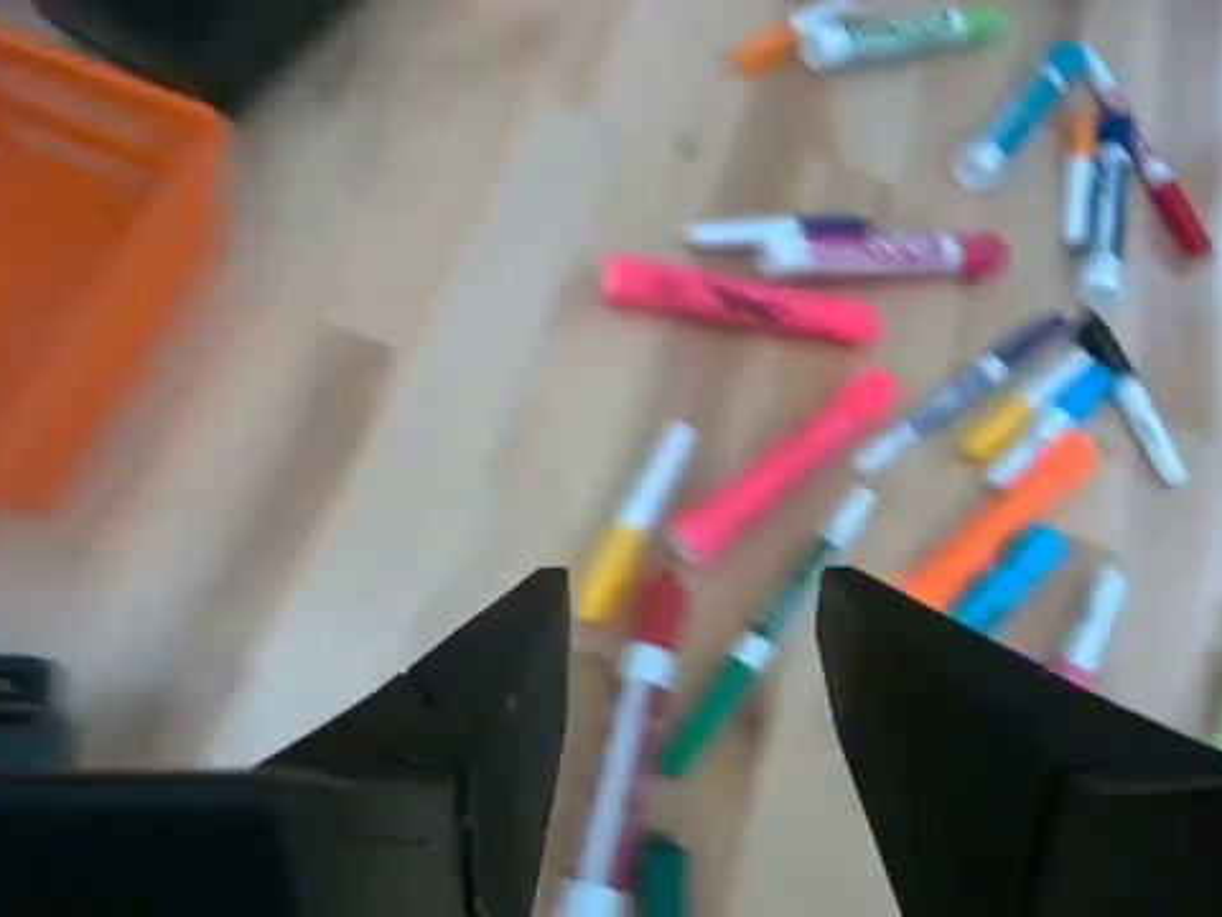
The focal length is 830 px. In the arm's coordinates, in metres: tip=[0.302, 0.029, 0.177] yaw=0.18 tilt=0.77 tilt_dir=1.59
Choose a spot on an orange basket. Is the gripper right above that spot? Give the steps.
Orange basket: at (1, 281)
Going straight down, the gripper lands at: (575, 740)
Error right in the picture ≈ -0.215 m
Error up in the picture ≈ 0.156 m
Picture right, in the arm's axes = (cos(yaw), sin(yaw)) = (cos(0.18), sin(0.18)) = (0.984, 0.179)
Picture up, in the arm's axes = (-sin(yaw), cos(yaw)) = (-0.179, 0.984)
Move = error right · picture right + error up · picture up = -0.215 · (0.984, 0.179) + 0.156 · (-0.179, 0.984) = (-0.239, 0.115) m
Goal = tip + move = (0.302, 0.029) + (-0.239, 0.115) = (0.063, 0.144) m
Distance to move = √((-0.239)² + 0.115²) = 0.265 m
Lined up (within 0.02 m)? 0.265 ≥ 0.02, so no
